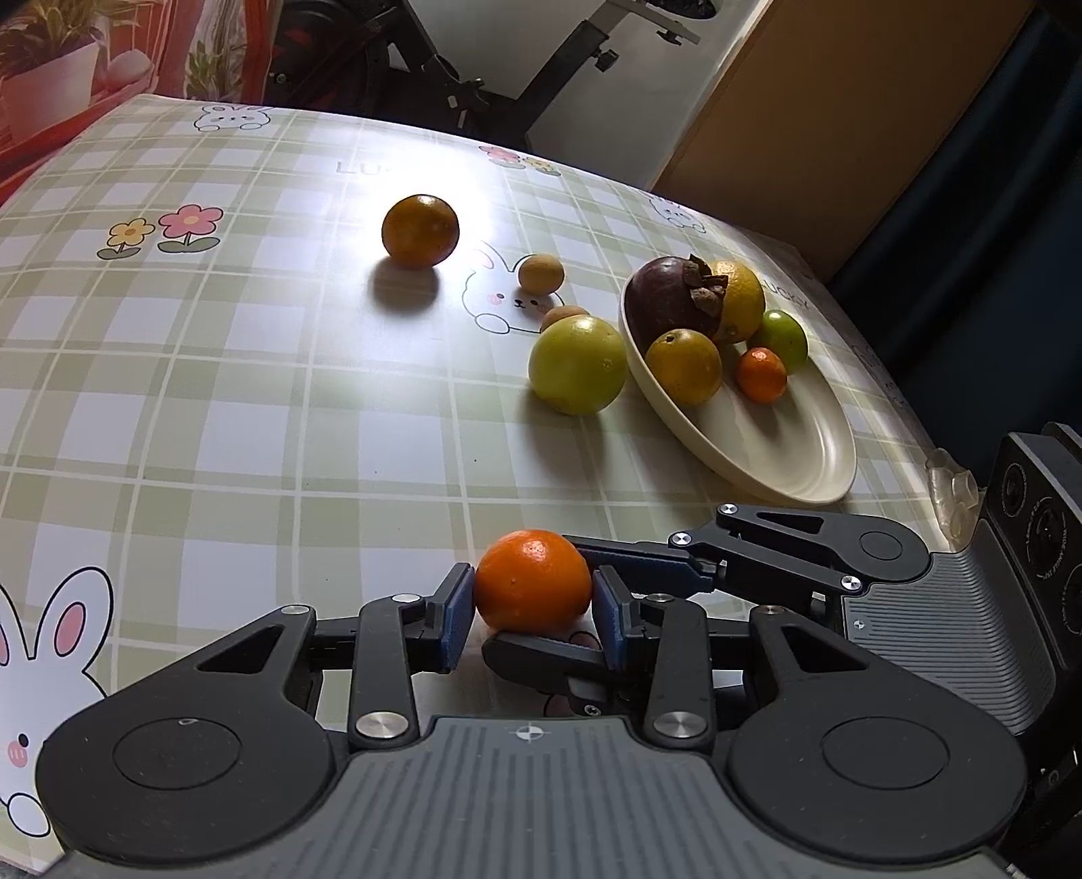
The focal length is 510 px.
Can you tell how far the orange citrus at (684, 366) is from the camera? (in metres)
0.251 m
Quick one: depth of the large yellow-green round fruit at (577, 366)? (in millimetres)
221 mm
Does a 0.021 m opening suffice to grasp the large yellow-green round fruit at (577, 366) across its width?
no
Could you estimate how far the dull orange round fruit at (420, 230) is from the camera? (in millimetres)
243 mm
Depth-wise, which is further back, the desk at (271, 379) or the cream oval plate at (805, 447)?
the cream oval plate
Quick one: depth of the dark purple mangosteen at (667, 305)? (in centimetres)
27.0 cm
